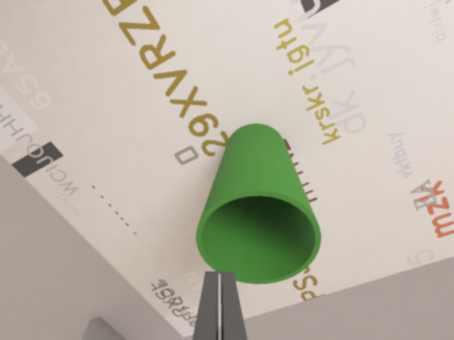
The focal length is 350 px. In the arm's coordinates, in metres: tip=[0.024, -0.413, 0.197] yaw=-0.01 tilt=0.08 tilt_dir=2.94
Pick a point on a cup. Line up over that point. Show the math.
Cup: at (257, 222)
Going straight down, the gripper lands at: (236, 114)
Offset right in the image: about 0.019 m
Offset up in the image: about -0.056 m
Image right, in the arm's axes = (cos(yaw), sin(yaw)) = (cos(-0.01), sin(-0.01)) = (1.000, -0.010)
Image up, in the arm's axes = (-sin(yaw), cos(yaw)) = (0.010, 1.000)
Move = offset right * image right + offset up * image up = 0.019 * (1.000, -0.010) + (-0.056) * (0.010, 1.000) = (0.018, -0.056) m
New position = tip + move = (0.024, -0.413) + (0.018, -0.056) = (0.042, -0.469) m
Distance to move = sqrt(0.018^2 + (-0.056)^2) = 0.059 m
Already lined up (within 0.02 m)? 0.059 >= 0.02, so no
